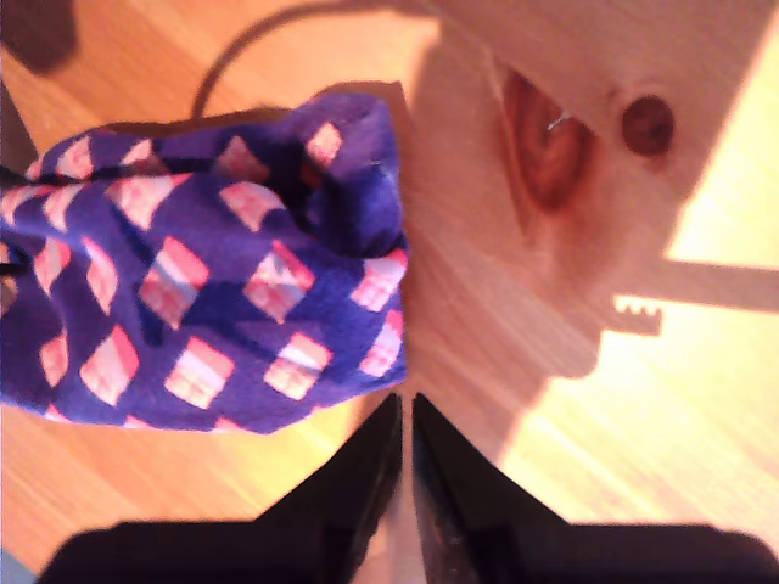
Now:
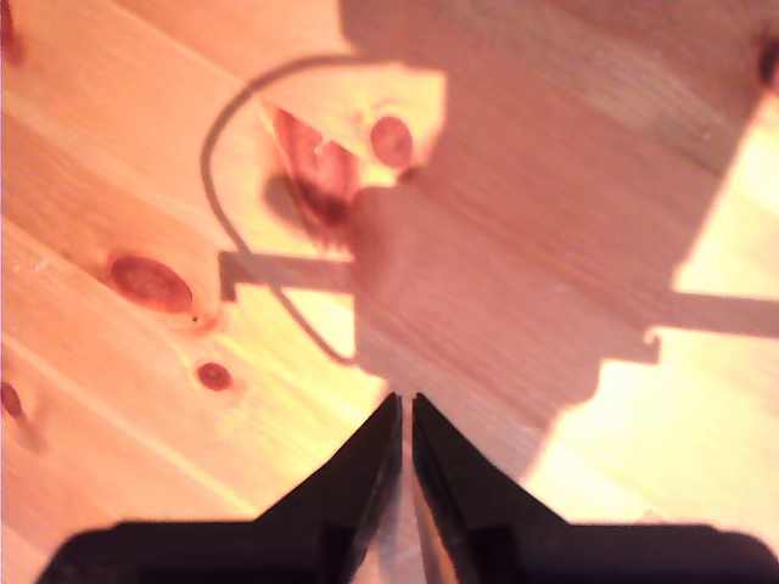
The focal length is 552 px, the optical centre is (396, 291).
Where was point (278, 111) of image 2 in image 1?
[512, 75]
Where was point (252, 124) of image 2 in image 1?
[477, 87]
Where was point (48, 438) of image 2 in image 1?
hidden
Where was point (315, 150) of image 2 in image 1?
[549, 125]
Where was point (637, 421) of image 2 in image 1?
out of view
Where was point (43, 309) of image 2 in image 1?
hidden
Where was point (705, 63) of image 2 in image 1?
out of view
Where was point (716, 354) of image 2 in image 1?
out of view
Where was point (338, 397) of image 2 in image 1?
[517, 397]
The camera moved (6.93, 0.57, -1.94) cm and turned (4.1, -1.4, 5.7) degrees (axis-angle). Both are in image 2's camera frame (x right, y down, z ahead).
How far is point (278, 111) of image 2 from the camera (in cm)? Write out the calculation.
Same point in image 1: (512, 75)
Lens distortion: small
With the camera's turn undone = (512, 75) rotated by (-4.1, 1.4, -5.7) degrees = (503, 108)
Disparity in x = 503 - 278 = 225 px
Pixels from centre = 503 - 396 = 107 px
Depth = (focal length * move right - pixels from centre * move ahead) / disparity = (552 * 6.93 - 107 * (-1.94)) / 225 = (3825.36 - (-207.58)) / 225 = 4032.94 / 225 = 17.9 cm
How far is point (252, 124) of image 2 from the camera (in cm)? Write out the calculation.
Same point in image 1: (477, 87)
Lens distortion: small
With the camera's turn undone = (477, 87) rotated by (-4.1, 1.4, -5.7) degrees = (470, 123)
Disparity in x = 470 - 252 = 218 px
Pixels from centre = 470 - 396 = 74 px
Depth = (focal length * move right - pixels from centre * move ahead) / disparity = (552 * 6.93 - 74 * (-1.94)) / 218 = (3825.36 - (-143.56)) / 218 = 3968.92 / 218 = 18.2 cm
